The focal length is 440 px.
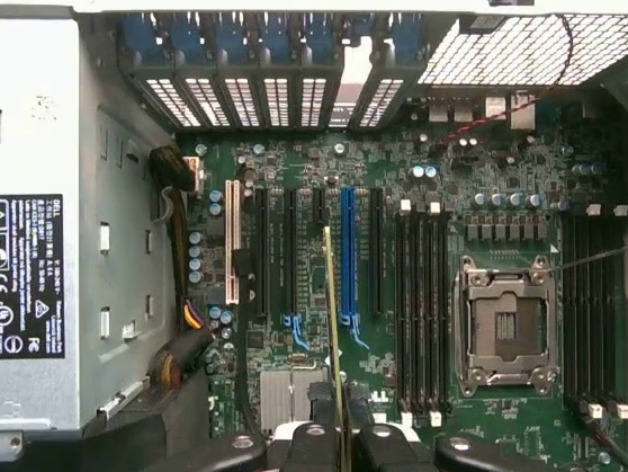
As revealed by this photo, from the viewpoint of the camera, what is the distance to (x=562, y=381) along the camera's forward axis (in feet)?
1.06

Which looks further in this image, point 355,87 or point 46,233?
point 355,87

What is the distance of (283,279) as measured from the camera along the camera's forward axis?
1.047 ft

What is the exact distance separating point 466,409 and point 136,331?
0.777 feet

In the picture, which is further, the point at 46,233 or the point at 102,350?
the point at 102,350

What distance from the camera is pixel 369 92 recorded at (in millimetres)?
252

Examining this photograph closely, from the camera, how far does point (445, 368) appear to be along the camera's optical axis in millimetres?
318

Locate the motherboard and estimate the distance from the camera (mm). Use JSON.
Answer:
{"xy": [512, 175], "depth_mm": 331}

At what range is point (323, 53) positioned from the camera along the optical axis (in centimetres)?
21.6

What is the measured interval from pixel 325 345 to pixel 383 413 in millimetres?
65

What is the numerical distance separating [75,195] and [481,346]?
0.28m

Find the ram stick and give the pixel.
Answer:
(332,311)

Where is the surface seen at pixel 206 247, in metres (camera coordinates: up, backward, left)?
(-0.008, -0.318, 0.077)

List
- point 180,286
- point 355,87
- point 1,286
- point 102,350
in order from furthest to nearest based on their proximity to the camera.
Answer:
1. point 180,286
2. point 355,87
3. point 102,350
4. point 1,286

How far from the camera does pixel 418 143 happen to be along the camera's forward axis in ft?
1.07

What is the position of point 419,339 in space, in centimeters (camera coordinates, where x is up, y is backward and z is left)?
(-7.5, -31.9, -7.6)

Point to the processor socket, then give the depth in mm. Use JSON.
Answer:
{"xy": [504, 324], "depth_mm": 323}

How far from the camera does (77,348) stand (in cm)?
17.1

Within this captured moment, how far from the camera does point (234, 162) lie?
0.32 meters

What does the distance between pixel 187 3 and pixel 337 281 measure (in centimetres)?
20.4
